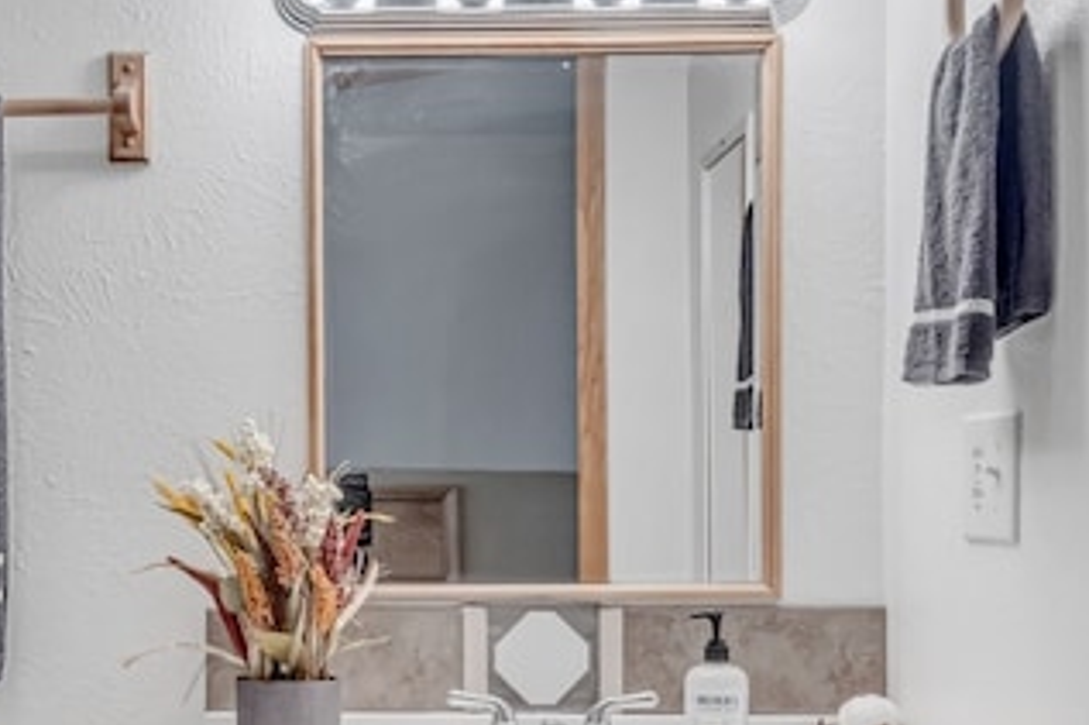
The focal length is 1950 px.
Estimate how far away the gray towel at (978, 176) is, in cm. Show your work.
Opposite edges: (994, 8), (956, 387)
Actual size ≈ 37.7 cm
Apparent size = √((994 − 956)² + (387 − 8)²) = 381 px
Depth = focal length × actual size / apparent size = 1950 × 37.7 / 381 = 193.0 cm
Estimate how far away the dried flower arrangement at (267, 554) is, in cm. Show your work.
Opposite edges: (256, 431), (256, 679)
Actual size ≈ 30.8 cm
Apparent size = 679 − 431 = 248 px
Depth = focal length × actual size / apparent size = 1950 × 30.8 / 248 = 242.2 cm
